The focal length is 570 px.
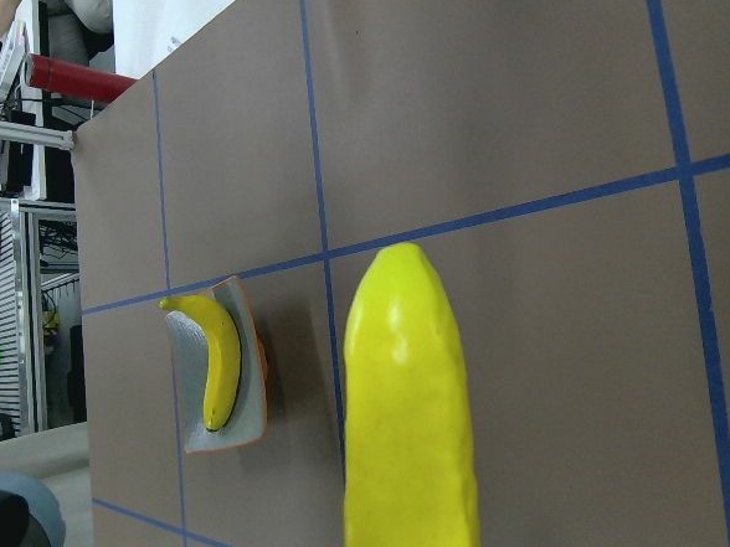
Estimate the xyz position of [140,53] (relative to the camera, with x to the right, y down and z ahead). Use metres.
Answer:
(-0.502, -0.493, 1.285)

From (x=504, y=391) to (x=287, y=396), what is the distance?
32.6 cm

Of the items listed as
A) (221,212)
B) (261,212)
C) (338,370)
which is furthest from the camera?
(221,212)

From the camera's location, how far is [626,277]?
1.492 feet

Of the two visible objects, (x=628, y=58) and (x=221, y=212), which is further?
(x=221, y=212)

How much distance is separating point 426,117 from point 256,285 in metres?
0.350

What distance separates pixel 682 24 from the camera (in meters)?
0.426

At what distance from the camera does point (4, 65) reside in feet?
6.242

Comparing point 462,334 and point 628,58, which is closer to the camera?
point 628,58

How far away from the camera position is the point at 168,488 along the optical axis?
38.81 inches

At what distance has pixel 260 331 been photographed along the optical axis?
2.611 feet

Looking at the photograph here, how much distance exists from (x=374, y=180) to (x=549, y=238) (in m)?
0.223

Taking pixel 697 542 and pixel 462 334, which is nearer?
pixel 697 542

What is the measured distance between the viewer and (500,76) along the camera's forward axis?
533 mm

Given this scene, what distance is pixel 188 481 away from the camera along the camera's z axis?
93.8 cm

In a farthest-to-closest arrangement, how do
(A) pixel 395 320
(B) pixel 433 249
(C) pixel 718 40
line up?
(B) pixel 433 249, (C) pixel 718 40, (A) pixel 395 320

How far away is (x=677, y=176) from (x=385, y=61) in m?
0.336

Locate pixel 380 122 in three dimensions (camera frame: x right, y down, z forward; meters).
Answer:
(0.017, -0.169, 0.640)

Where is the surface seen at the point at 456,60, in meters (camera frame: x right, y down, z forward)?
(0.090, -0.212, 0.568)

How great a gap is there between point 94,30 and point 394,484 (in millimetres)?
2403

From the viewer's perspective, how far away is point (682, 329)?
0.427 metres

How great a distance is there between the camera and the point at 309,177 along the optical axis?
28.56 inches

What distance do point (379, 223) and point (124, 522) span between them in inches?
33.69
